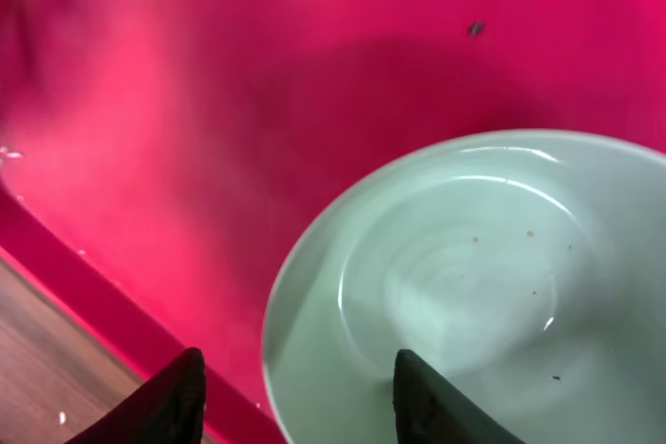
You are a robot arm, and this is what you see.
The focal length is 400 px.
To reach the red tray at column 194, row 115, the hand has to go left.
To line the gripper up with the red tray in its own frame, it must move 4.6 cm up.
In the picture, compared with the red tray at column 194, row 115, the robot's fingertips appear lower.
